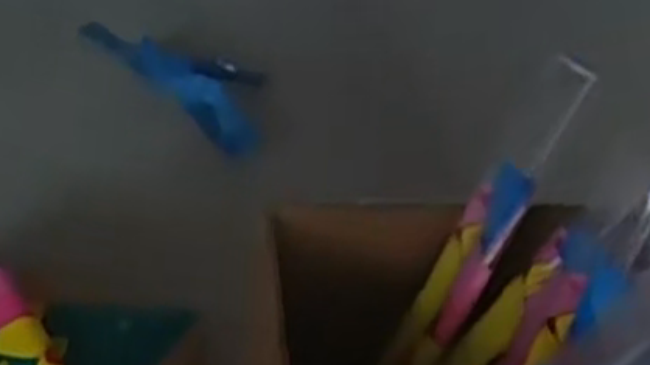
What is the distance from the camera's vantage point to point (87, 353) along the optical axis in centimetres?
132.8

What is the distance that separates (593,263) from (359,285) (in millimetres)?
197

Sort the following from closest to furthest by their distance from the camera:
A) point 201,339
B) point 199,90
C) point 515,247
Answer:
point 515,247 < point 201,339 < point 199,90

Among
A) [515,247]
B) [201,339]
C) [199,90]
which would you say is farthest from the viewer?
[199,90]

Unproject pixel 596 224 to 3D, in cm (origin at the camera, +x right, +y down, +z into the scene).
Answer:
(21.7, 3.4, 98.3)

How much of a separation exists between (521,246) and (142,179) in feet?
3.141

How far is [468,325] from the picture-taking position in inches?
39.96

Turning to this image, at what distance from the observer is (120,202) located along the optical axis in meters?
1.838

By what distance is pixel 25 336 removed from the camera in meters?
1.312

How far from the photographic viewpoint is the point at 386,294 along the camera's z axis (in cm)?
103.5

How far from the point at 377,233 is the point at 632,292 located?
30.0 cm

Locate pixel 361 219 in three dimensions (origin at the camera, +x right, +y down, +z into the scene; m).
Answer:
(0.031, 0.033, 1.034)

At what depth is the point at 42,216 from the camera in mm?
1645

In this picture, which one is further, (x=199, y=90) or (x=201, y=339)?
(x=199, y=90)

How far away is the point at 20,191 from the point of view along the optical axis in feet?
5.298

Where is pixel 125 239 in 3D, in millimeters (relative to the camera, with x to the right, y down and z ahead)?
(-272, 79, 1564)

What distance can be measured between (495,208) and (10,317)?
2.077 feet

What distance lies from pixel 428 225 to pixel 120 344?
0.471m

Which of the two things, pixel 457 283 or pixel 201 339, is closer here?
pixel 457 283

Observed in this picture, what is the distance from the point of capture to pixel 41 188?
5.341 feet

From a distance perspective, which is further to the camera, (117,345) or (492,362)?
(117,345)

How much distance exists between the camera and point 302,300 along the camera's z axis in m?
1.009

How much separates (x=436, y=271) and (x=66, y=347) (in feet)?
1.681
